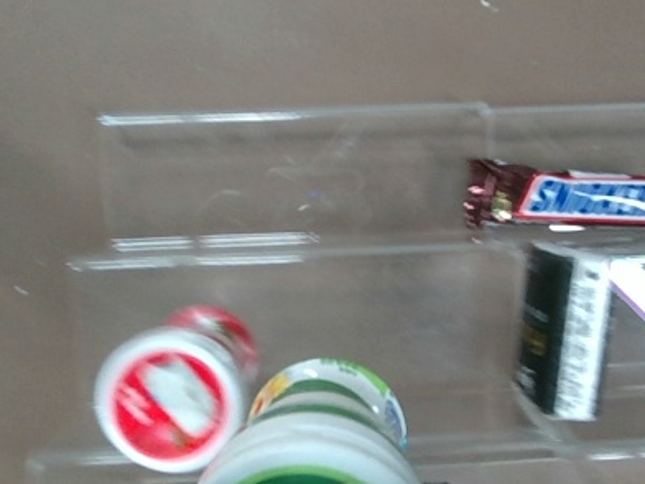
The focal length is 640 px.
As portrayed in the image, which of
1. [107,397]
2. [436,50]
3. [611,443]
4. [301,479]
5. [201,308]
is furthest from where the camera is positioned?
[436,50]

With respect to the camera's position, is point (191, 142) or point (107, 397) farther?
point (191, 142)

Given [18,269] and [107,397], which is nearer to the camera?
[107,397]

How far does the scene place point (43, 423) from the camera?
1.376ft

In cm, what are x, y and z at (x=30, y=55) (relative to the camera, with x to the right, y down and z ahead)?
(-17.9, -11.4, 40.6)

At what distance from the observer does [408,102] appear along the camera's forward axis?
0.408m

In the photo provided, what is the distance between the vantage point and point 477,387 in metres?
0.413

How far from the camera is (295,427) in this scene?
13.3 centimetres

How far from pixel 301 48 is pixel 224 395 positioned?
0.797 ft

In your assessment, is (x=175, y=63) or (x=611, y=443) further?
(x=175, y=63)

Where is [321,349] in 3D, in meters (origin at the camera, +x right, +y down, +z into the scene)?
(0.000, 0.071, 0.415)

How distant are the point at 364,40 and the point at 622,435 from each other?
27.6 cm

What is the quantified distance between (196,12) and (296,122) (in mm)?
90

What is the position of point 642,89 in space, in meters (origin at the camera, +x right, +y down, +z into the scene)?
(0.208, -0.099, 0.407)

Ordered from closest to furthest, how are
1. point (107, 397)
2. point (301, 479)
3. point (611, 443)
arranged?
point (301, 479)
point (107, 397)
point (611, 443)

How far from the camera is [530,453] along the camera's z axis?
1.136ft

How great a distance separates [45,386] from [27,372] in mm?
14

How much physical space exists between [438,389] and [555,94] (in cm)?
20.6

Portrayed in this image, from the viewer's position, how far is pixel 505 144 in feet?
1.341

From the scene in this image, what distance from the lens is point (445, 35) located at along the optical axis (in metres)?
0.406

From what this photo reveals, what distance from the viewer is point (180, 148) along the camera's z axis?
40.9 cm

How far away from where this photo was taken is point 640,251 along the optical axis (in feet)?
1.309

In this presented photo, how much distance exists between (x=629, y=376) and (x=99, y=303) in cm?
35.0
